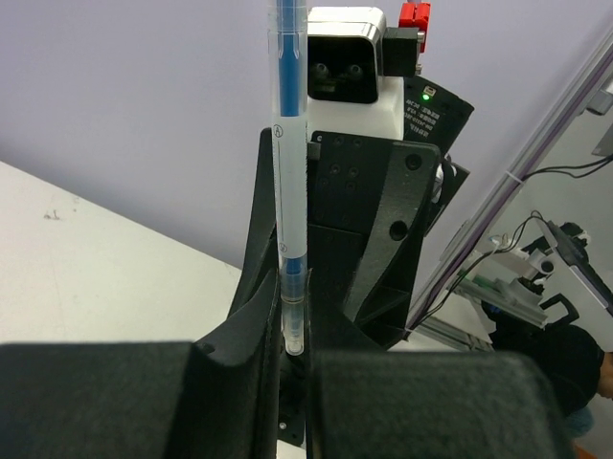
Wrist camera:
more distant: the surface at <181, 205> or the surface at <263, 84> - the surface at <181, 205>
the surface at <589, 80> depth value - 24.0 in
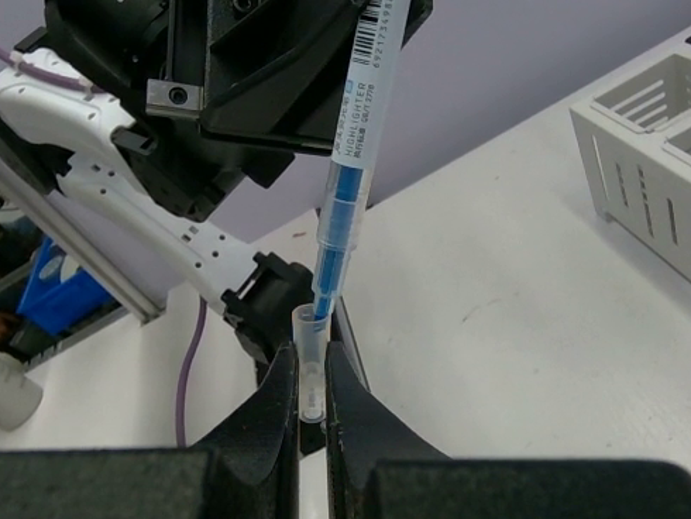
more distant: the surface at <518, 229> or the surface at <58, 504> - the surface at <518, 229>
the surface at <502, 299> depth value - 21.7 in
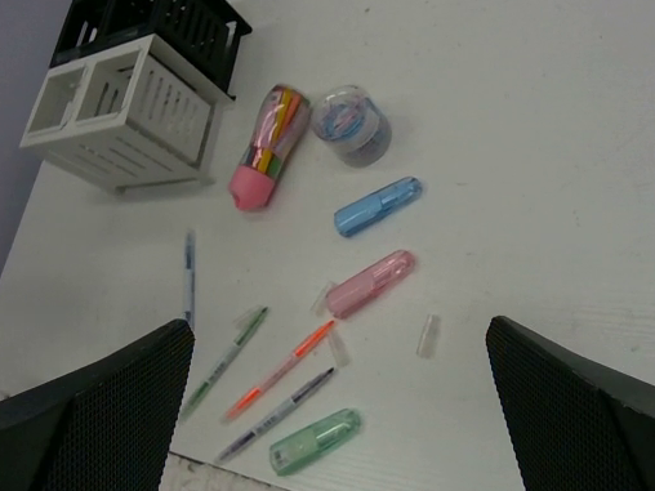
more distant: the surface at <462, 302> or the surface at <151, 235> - the surface at <151, 235>
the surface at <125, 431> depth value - 4.1 in
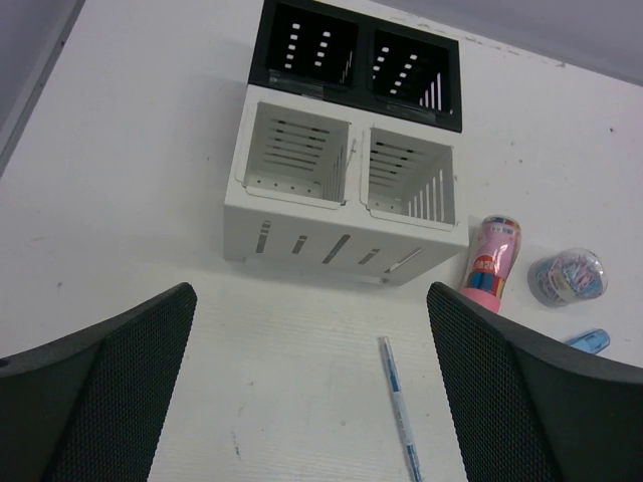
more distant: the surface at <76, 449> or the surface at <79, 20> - the surface at <79, 20>
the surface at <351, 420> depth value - 14.3 in
